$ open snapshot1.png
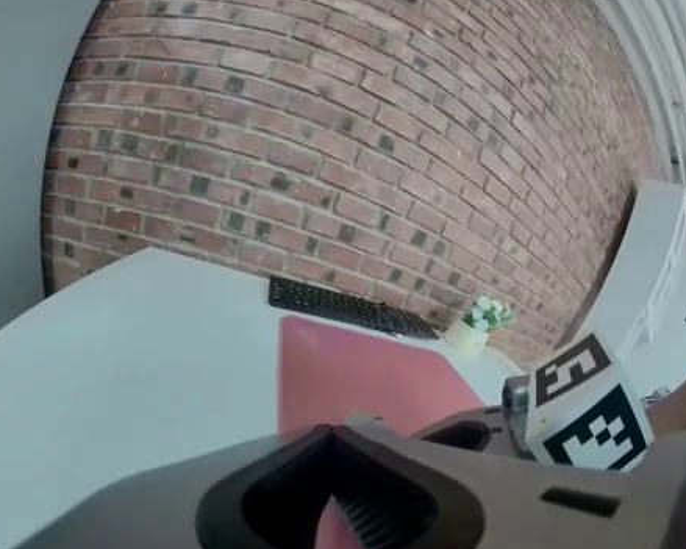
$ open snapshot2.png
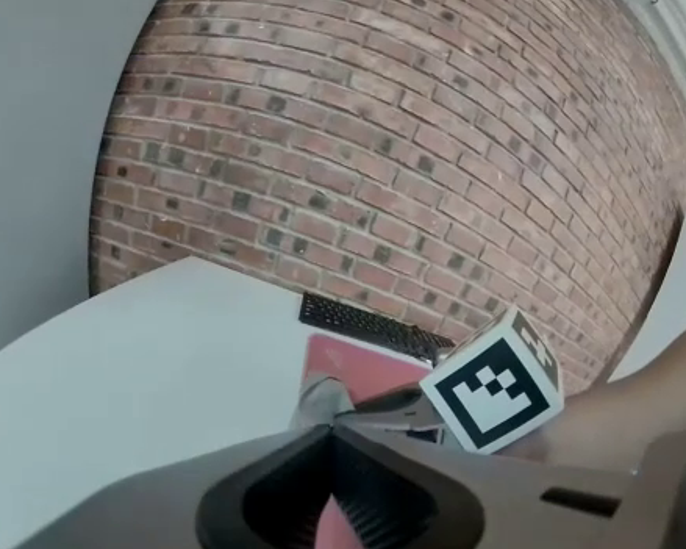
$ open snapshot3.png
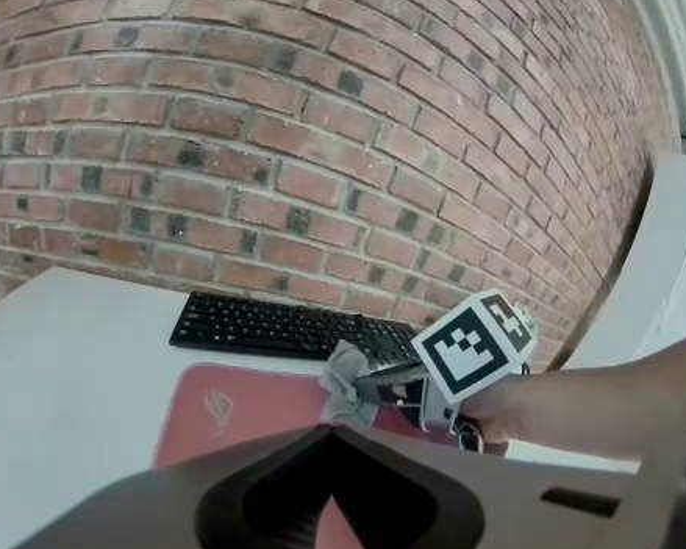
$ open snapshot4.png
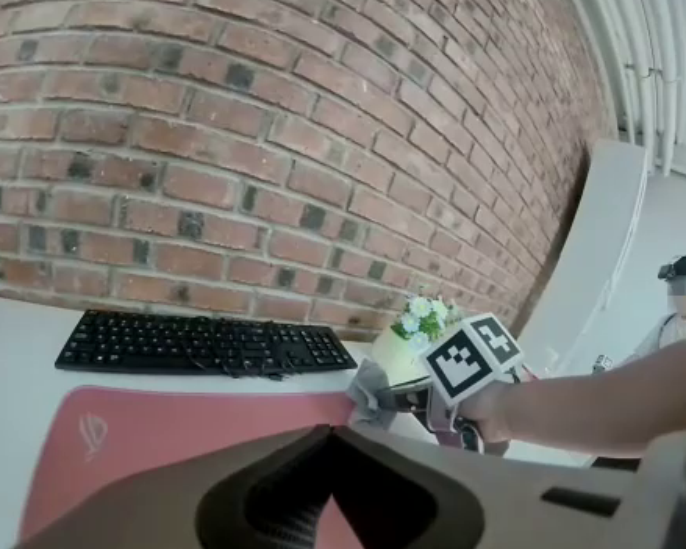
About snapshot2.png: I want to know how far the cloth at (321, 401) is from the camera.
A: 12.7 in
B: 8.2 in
B
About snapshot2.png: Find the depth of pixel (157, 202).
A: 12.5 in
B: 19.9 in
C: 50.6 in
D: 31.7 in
B
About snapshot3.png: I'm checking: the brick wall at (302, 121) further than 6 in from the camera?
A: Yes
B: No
A
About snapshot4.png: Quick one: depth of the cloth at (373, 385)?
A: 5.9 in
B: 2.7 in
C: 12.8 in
C
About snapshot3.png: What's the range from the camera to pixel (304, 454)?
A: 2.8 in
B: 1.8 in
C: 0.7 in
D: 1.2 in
A
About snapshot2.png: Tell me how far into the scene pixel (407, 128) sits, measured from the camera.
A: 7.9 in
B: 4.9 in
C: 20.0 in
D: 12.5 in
C
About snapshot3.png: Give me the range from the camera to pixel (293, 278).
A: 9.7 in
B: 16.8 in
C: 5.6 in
B
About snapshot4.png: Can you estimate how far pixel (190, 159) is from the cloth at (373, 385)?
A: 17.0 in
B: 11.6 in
A
